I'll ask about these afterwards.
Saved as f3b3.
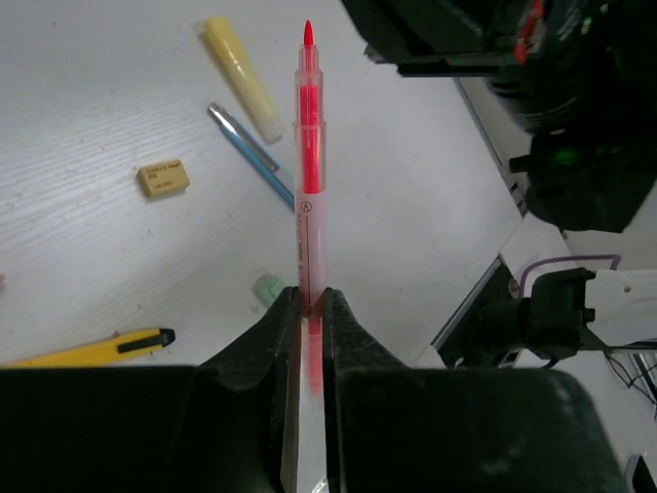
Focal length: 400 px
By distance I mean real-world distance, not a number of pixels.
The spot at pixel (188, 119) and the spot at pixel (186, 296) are 15.2 centimeters apart.
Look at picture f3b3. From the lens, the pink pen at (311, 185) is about 12.6 centimeters away.
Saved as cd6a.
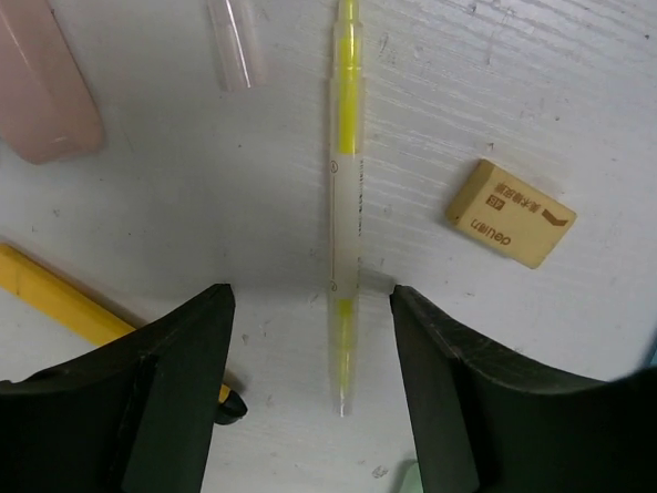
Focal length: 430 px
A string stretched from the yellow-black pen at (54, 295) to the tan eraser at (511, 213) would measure 14.9 centimeters.
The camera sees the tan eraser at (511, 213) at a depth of 13.0 centimeters.
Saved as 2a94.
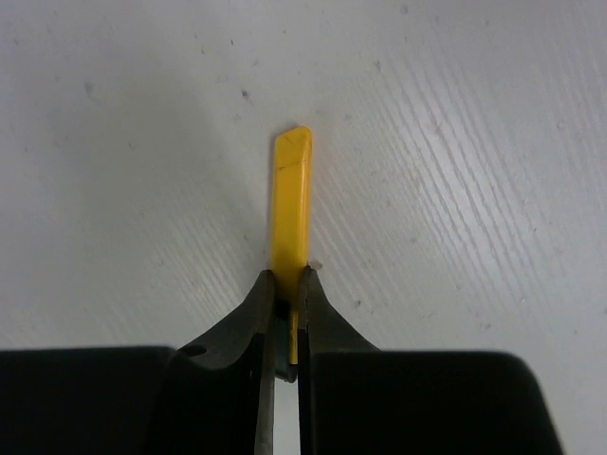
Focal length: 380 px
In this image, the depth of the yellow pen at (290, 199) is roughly 13.8 centimeters.
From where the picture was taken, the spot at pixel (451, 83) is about 13.4 centimeters away.
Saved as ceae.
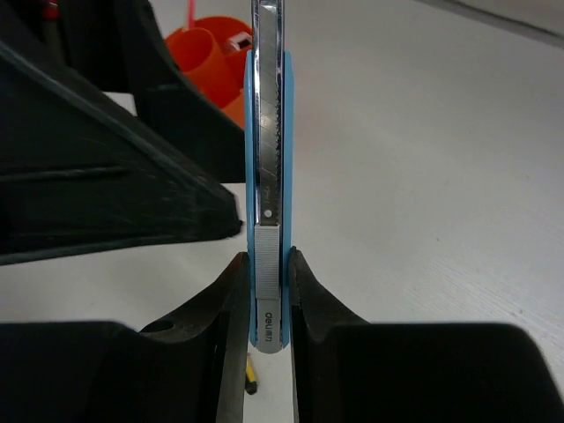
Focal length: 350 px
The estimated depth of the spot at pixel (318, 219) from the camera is 40.0 centimeters.
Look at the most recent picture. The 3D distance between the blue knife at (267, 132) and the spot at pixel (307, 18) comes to 45.1 centimeters.
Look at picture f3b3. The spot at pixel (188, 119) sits 34.4 centimeters from the camera.
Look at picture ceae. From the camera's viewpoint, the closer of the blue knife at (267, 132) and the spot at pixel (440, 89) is the blue knife at (267, 132).
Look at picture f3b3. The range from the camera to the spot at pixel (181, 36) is 35.5 centimeters.
